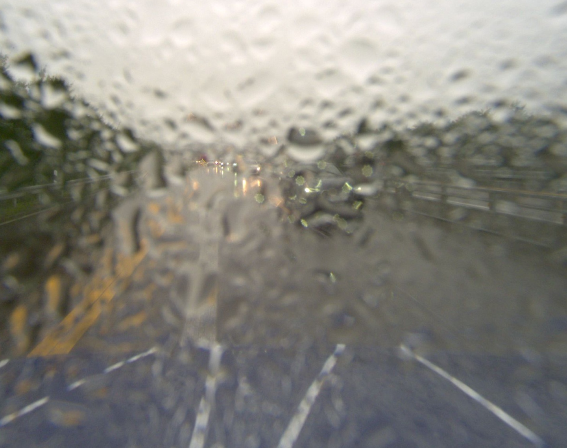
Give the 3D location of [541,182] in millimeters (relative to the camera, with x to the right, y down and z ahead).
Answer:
(10244, -1858, 16727)

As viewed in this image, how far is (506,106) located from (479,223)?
5454 cm

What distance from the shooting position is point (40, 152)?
19.8 m

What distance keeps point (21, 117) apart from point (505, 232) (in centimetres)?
2116

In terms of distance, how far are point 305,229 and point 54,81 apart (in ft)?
78.8

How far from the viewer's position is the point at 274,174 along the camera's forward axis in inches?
1328

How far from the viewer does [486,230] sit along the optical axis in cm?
791

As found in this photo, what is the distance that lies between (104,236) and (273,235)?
154 inches

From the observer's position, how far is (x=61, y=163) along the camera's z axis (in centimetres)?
2304

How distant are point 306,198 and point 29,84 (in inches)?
862

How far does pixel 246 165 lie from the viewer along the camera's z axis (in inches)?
1422

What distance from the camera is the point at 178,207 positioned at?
1262cm

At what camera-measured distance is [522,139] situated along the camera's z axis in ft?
163

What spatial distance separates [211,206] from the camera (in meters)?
12.7

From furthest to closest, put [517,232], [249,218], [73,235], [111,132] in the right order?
[111,132] → [249,218] → [73,235] → [517,232]

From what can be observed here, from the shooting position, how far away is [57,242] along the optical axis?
284 inches

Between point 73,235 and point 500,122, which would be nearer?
point 73,235

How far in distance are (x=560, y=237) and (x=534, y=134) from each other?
49.2 m

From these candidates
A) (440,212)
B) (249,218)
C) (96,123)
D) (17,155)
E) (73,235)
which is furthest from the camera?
(96,123)

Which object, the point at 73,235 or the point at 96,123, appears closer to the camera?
the point at 73,235

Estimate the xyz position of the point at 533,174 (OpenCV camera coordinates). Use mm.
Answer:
(9568, -2131, 15997)

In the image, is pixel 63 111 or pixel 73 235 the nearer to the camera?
pixel 73 235

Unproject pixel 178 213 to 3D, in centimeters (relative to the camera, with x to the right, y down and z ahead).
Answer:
(-350, -32, 1132)
